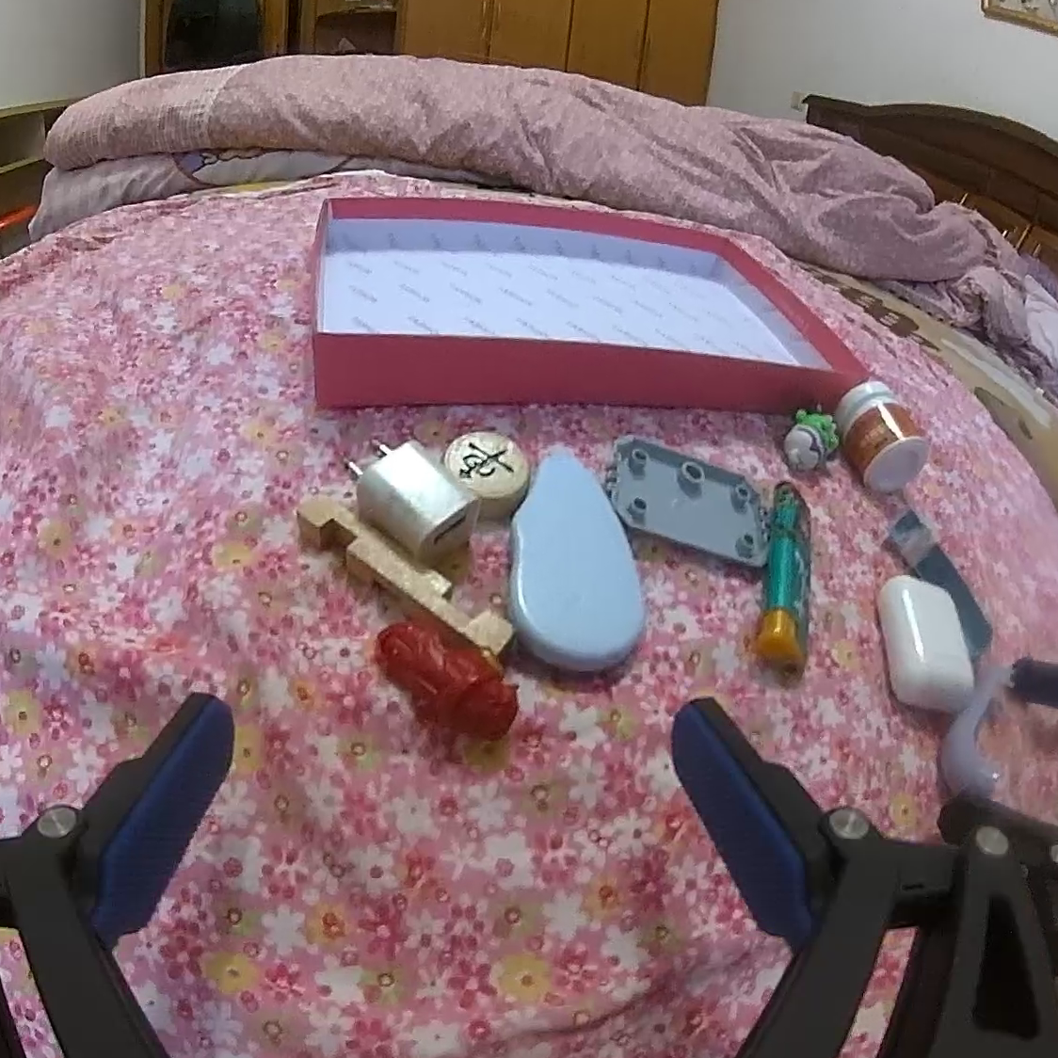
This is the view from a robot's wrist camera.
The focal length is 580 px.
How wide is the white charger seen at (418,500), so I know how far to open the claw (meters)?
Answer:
0.027 m.
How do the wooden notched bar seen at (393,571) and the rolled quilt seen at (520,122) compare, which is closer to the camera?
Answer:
The wooden notched bar.
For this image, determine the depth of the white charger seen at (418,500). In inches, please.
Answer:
6.4 in.
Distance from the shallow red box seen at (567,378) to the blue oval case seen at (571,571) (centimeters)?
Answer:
9.2 cm.
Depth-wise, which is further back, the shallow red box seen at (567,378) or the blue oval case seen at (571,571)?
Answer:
The shallow red box.
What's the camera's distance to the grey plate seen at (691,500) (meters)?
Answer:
0.203 m.
